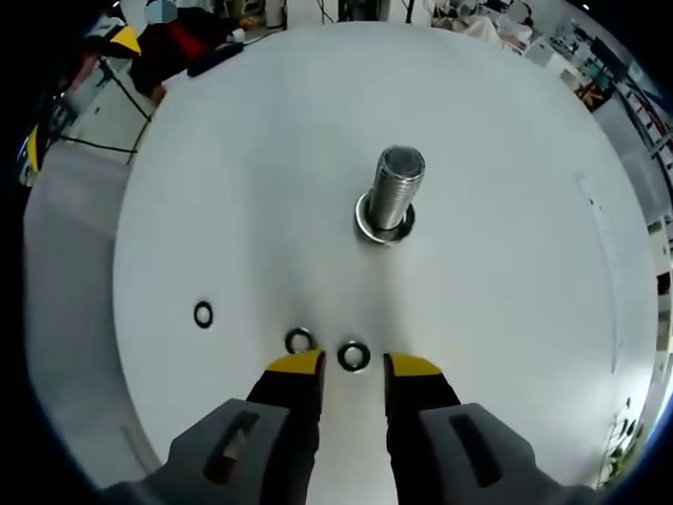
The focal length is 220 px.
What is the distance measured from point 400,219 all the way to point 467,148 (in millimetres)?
118

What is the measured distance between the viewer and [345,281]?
0.438 feet

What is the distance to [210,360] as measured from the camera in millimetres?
121

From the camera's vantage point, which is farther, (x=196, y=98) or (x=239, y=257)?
(x=196, y=98)

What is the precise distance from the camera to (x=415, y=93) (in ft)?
0.59

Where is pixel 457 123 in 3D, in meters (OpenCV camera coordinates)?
(0.111, -0.130, 0.168)

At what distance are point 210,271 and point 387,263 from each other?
0.393 ft

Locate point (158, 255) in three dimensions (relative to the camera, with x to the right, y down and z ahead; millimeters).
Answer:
(-157, -2, 141)

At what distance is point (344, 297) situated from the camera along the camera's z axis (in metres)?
0.13

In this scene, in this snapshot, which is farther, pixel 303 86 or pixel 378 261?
pixel 303 86

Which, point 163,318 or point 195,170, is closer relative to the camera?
point 163,318

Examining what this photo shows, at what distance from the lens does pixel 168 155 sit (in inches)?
6.67

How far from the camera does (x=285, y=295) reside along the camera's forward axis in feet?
0.43

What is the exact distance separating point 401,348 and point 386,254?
0.193 ft

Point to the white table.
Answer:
(505, 317)

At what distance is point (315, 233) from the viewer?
14.1cm

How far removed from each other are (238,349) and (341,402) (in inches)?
2.86

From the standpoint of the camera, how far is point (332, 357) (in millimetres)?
122
